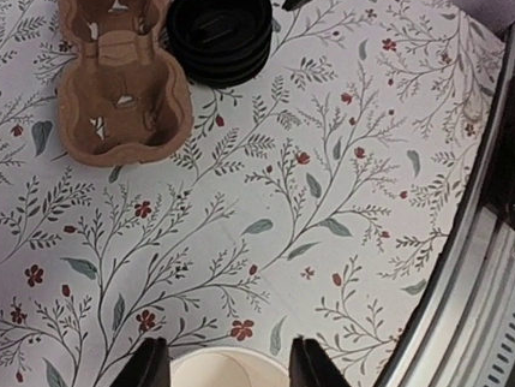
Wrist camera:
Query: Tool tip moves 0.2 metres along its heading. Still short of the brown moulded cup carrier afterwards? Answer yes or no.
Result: yes
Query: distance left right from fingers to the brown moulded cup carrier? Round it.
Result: Roughly 0.09 metres left for the brown moulded cup carrier.
